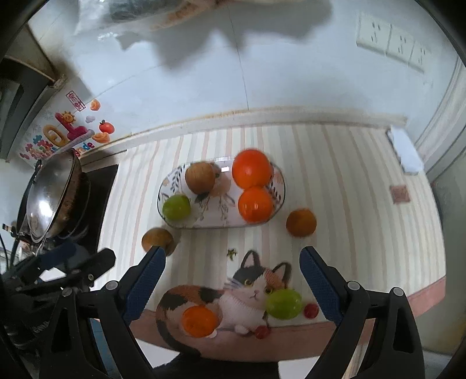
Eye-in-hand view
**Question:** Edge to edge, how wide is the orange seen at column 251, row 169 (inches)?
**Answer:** 2.8

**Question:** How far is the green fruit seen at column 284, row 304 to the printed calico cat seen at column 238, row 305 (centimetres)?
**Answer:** 9.1

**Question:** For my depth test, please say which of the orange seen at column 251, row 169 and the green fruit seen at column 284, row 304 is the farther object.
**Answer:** orange

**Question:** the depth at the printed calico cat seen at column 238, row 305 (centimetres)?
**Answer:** 28.7

